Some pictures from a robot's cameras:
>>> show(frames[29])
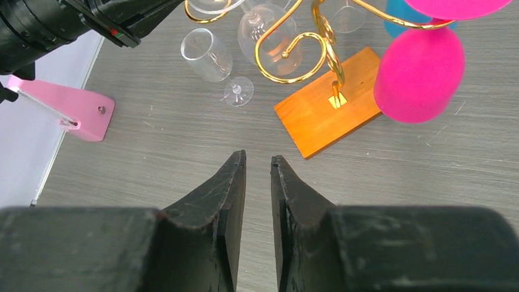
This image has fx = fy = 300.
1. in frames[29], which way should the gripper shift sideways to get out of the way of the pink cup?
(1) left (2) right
(1)
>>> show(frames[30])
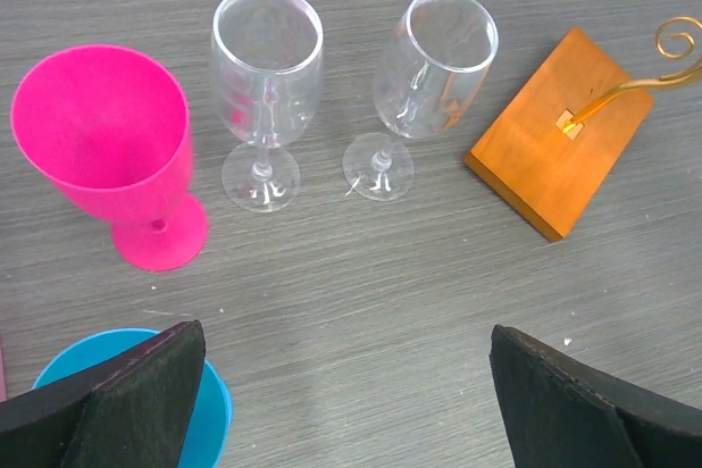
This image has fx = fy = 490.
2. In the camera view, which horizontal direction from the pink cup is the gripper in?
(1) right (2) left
(1)
